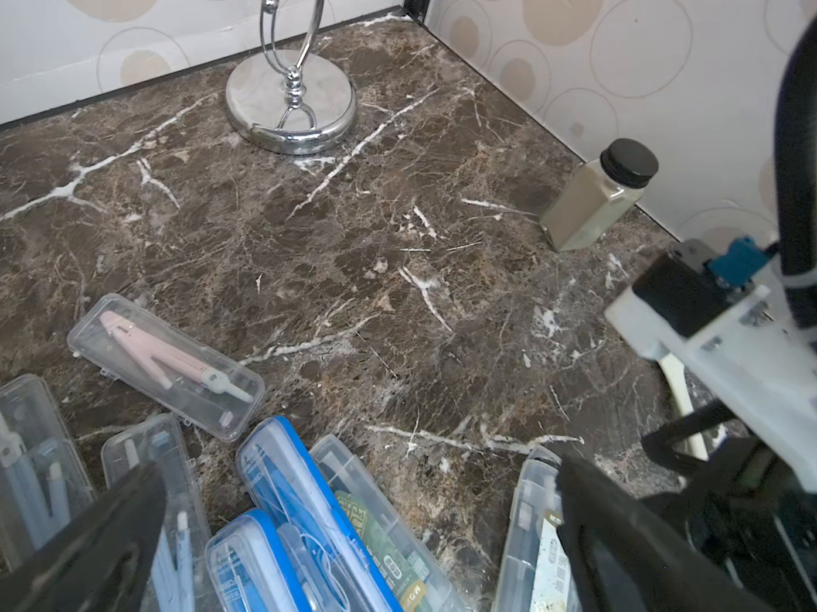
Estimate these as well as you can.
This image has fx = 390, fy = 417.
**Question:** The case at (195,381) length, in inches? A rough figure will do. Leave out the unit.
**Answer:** 6

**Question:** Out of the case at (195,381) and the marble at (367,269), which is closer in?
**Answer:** case

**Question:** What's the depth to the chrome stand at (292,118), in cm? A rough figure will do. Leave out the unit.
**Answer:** 41

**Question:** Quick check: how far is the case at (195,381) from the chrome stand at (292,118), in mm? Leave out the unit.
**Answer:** 260

